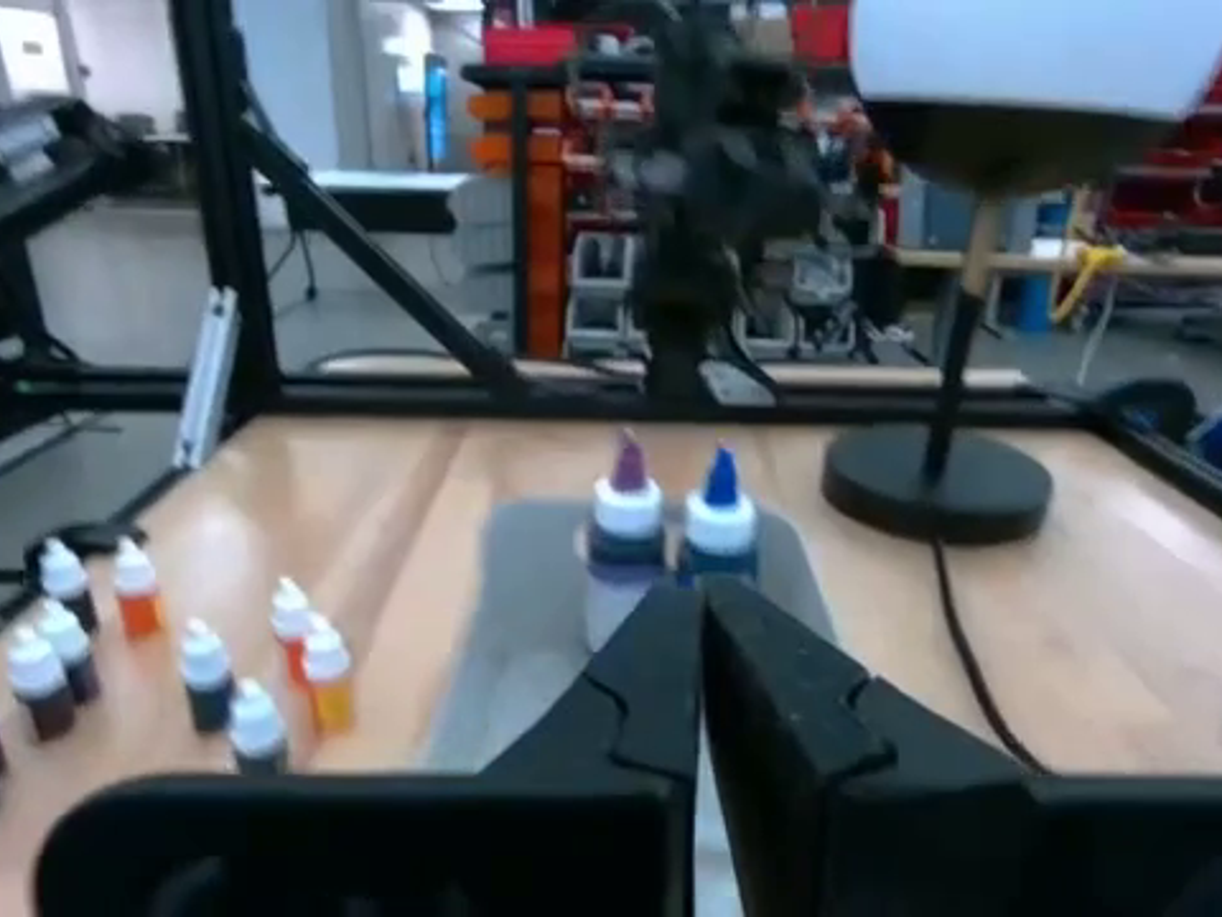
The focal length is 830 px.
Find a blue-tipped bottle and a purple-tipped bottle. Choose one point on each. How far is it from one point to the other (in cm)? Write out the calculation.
Blue-tipped bottle: pixel (724, 526), depth ≈ 32.5 cm
Purple-tipped bottle: pixel (627, 505), depth ≈ 33.4 cm
Gap in the image plane ≈ 3.8 cm
Depth gap = 33.4 - 32.5 = 0.9 cm
Total distance = √(gap in the image plane² + depth gap²) = √(3.8² + 0.9²) = 3.9 cm
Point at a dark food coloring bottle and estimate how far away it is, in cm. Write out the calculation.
Pixel: (39, 678)
Edges: (21, 627), (58, 738)
Size in pixels = √((58 - 21)² + (738 - 627)²) = 117 px
Real size ≈ 4.8 cm
Distance = focal length × real size / size in pixels = 830 × 4.8 / 117 = 34.1 cm
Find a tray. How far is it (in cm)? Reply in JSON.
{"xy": [525, 653], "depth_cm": 39.0}
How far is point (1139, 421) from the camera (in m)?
0.685
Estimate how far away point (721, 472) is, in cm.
32.9
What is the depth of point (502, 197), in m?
2.505
